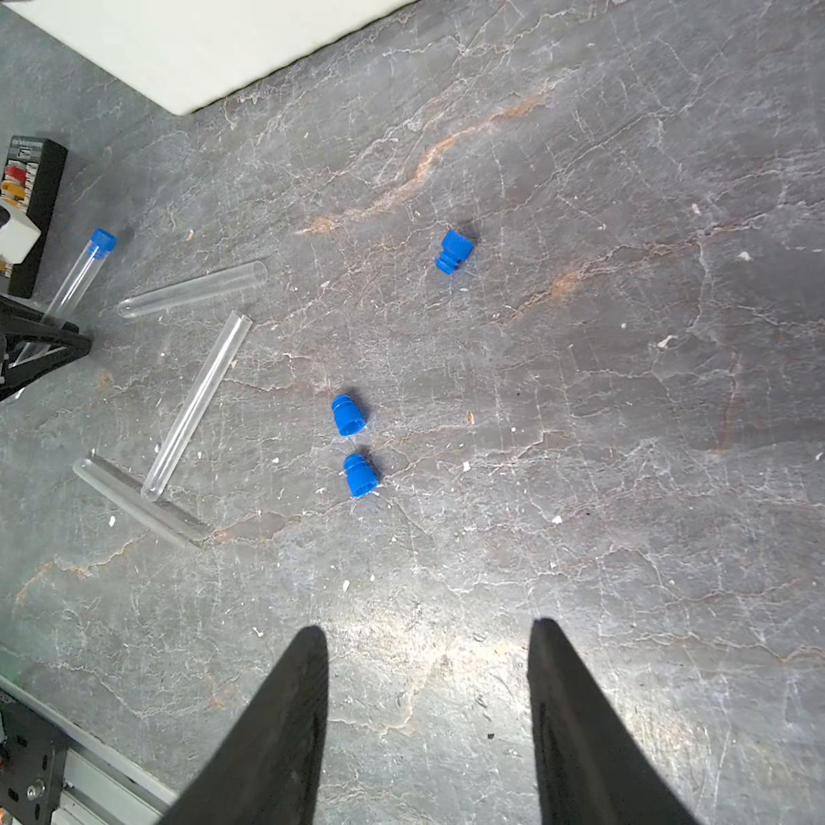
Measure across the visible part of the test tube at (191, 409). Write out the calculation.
Actual span ~ 15.6 cm
Endpoints: (145, 498), (243, 314)
Apparent span = sqrt((243 - 145)**2 + (498 - 314)**2) = 208 px
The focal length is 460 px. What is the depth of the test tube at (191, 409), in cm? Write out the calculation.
Depth = focal length * actual span / apparent span = 460 * 15.6 / 208 = 34.5 cm
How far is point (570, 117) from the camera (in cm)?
24.8
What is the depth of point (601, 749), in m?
0.064
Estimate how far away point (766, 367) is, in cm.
20.1
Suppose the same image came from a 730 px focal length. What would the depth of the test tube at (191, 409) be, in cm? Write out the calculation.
Depth = focal length * actual span / apparent span = 730 * 15.6 / 208 = 54.8 cm
